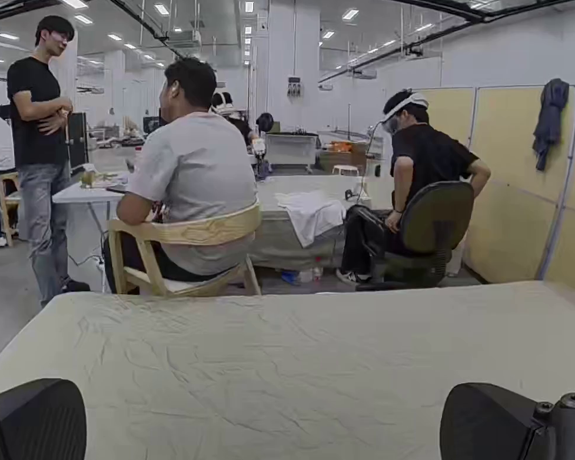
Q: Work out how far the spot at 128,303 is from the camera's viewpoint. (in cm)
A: 94.3 cm
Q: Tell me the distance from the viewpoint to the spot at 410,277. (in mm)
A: 1674 mm
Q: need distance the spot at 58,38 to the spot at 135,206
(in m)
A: 1.259 m
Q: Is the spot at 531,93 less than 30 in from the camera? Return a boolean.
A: false
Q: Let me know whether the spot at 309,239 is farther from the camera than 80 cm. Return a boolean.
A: true
